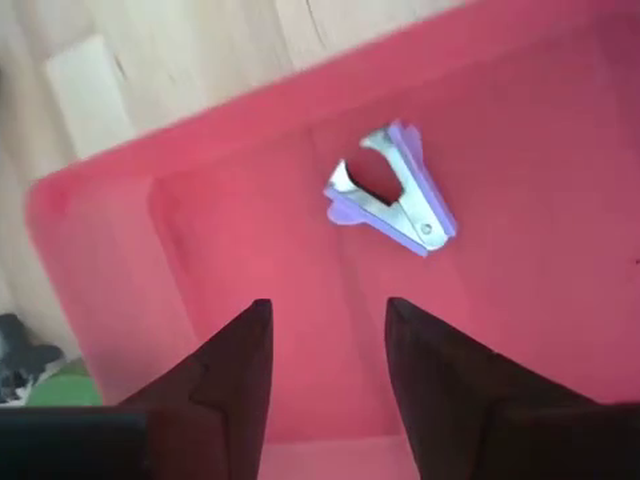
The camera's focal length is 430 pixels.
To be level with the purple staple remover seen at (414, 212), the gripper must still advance 7.7 centimeters.
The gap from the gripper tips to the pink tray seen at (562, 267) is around 12.7 centimeters.
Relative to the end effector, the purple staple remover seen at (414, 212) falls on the right.
